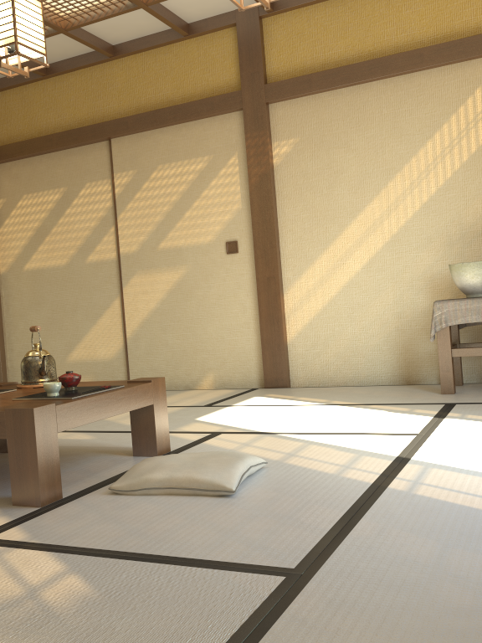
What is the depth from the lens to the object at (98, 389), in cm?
311.0
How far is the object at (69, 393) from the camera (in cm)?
313.1
